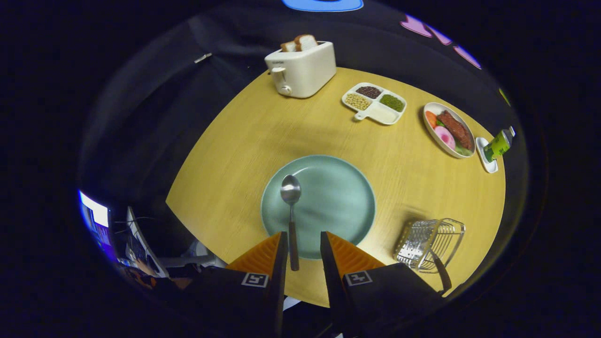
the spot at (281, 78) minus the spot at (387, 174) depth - 2.0 in
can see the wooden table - true
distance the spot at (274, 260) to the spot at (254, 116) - 17.4 in
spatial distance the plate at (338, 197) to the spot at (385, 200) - 3.7 in
